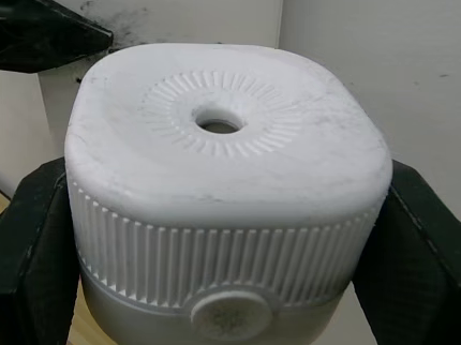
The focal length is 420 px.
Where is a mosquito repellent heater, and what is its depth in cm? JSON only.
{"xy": [219, 182], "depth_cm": 6.2}
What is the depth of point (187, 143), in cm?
7.0
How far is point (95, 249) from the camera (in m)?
0.069
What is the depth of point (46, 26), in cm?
12.8
